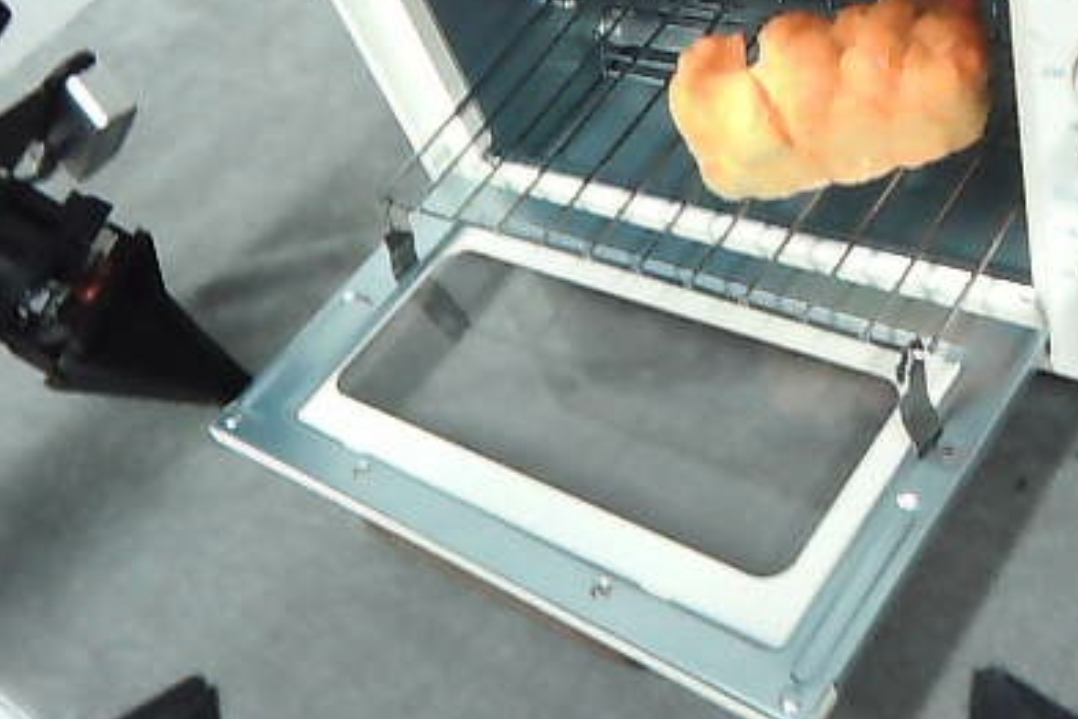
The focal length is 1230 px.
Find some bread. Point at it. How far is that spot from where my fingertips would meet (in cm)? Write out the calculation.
Where the fingertips would meet: at (602, 713), depth ~ 12.3 cm
Bread: at (873, 91), depth ~ 40.0 cm
Forward = object depth - fingertip depth = 40.0 - 12.3 = 27.7 cm
Right of the fingertips ~ 9.0 cm
Down from the fingertips ~ -13.4 cm
Total distance = sqrt(forward**2 + right**2 + down**2) = sqrt(27.7**2 + 9.0**2 + (-13.4)**2) = 32.1 cm
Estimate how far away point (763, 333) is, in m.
0.485
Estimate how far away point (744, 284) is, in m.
0.487
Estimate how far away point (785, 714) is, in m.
0.356
